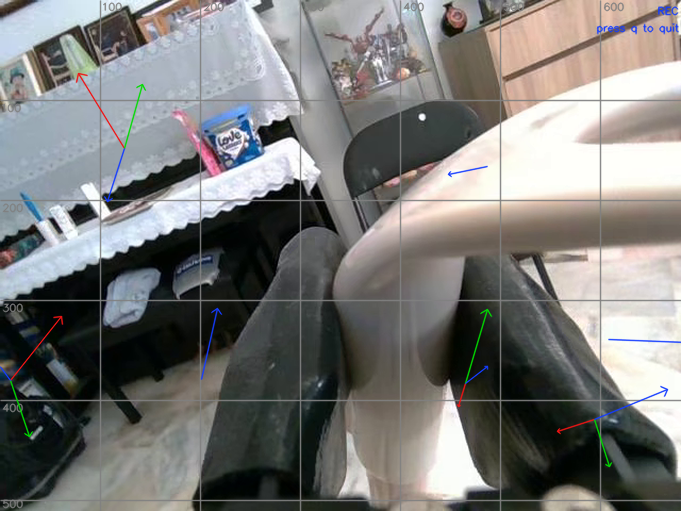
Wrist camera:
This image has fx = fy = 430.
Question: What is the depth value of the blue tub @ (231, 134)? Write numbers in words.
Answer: One hundred thirty-one centimetres

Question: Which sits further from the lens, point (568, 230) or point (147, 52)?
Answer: Point (147, 52)

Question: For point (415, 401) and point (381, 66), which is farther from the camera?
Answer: Point (381, 66)

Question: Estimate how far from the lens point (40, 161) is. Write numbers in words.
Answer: One hundred forty-eight centimetres

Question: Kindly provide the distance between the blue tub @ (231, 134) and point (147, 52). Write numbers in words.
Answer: Forty-three centimetres

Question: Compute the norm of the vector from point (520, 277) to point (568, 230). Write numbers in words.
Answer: One centimetre

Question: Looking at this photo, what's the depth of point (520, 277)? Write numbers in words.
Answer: Seven centimetres

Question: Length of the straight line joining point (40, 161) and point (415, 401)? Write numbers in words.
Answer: One hundred seventy-eight centimetres

